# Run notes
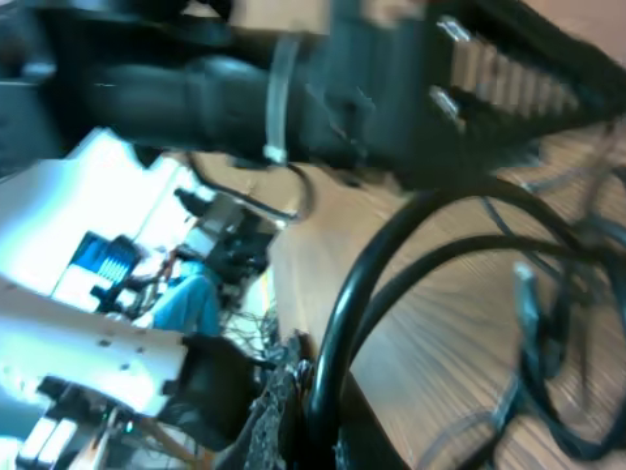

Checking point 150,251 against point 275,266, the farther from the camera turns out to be point 150,251.
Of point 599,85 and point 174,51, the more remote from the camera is point 174,51.
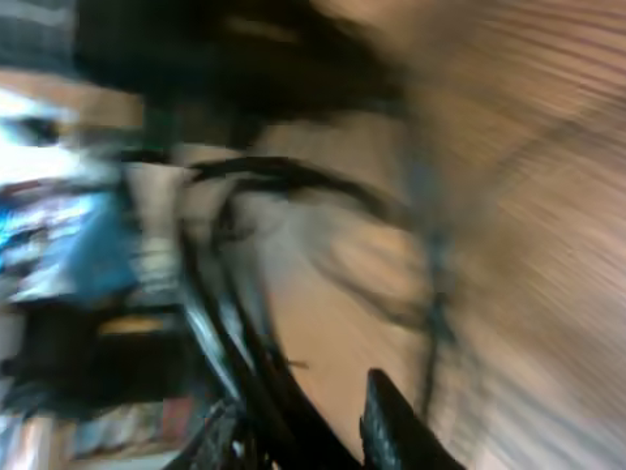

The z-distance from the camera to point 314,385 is 27 centimetres.
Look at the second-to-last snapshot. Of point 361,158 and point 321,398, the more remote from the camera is point 361,158.
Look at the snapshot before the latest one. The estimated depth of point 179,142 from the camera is 19 centimetres.
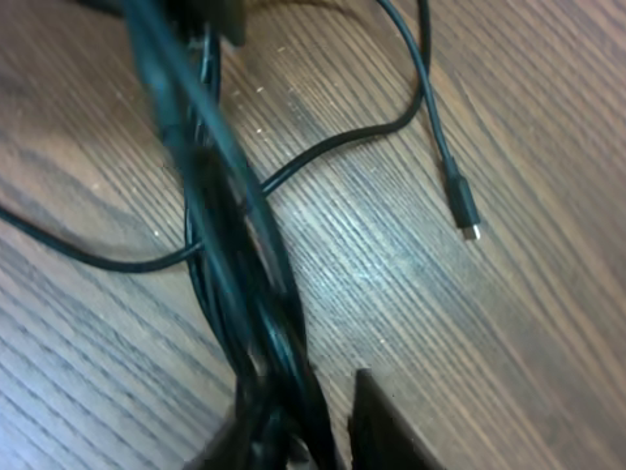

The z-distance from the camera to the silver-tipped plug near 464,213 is 20 centimetres.
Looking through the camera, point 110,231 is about 18 centimetres away.
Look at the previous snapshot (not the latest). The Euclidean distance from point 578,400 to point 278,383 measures 13 centimetres.
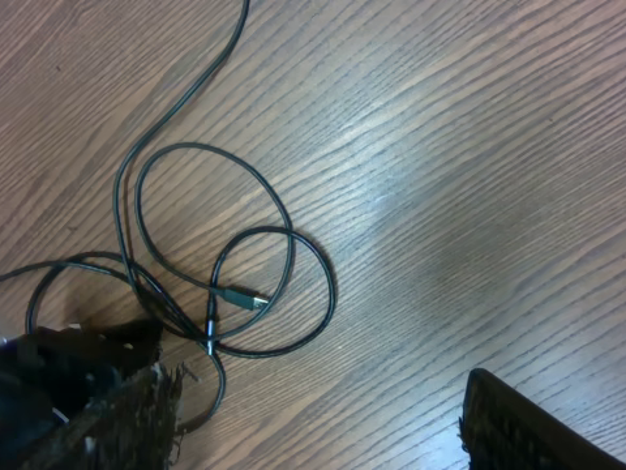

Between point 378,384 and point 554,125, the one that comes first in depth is point 554,125.
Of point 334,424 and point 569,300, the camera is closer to point 569,300.
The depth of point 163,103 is 34 centimetres.
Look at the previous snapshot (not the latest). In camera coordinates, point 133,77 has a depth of 19 centimetres.
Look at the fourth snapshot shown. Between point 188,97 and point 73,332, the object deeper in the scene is point 188,97.
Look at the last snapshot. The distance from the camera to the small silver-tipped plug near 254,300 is 34 centimetres.
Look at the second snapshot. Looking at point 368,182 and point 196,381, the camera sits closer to point 368,182.
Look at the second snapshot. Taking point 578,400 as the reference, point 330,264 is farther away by 13 centimetres.
